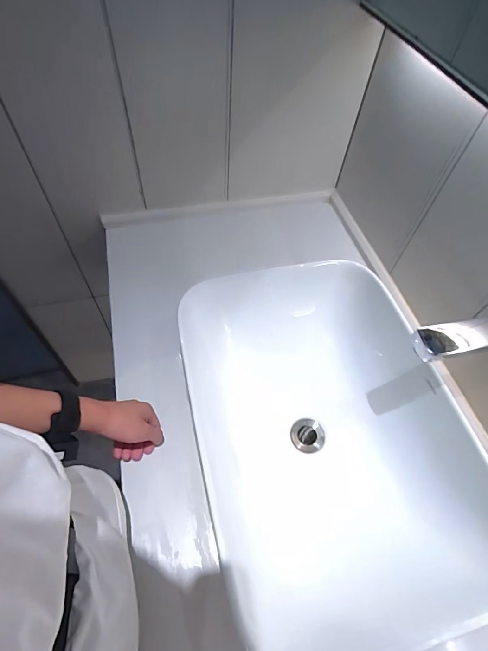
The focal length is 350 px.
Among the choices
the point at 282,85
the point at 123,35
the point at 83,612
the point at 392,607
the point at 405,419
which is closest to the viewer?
the point at 83,612

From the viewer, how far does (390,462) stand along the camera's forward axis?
22.59 inches

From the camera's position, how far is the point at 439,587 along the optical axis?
44.8 centimetres

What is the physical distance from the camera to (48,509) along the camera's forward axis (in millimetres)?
261

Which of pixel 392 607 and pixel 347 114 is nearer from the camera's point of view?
pixel 392 607

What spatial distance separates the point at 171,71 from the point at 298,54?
275mm

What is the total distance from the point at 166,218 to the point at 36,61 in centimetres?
37.2

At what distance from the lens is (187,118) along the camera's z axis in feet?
3.13

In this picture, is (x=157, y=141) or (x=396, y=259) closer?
(x=396, y=259)

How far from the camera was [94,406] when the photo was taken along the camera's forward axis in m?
0.48

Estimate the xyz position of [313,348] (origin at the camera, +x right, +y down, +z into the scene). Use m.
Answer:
(0.128, 0.041, 0.647)

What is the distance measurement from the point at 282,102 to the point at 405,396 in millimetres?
702

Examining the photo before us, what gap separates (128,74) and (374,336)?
0.82 metres

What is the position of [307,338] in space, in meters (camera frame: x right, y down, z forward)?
(0.117, 0.023, 0.647)

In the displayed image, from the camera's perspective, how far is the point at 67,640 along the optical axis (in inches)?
10.95

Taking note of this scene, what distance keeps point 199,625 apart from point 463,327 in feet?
1.63

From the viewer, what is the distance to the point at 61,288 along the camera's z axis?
2.937ft

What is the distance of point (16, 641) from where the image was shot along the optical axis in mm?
192

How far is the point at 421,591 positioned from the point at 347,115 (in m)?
0.94

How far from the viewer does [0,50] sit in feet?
2.22

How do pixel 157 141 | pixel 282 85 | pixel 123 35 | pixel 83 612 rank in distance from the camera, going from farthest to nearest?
1. pixel 157 141
2. pixel 282 85
3. pixel 123 35
4. pixel 83 612

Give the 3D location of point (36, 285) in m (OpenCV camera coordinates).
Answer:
(-0.513, -0.099, 0.875)

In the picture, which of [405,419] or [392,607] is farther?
[405,419]
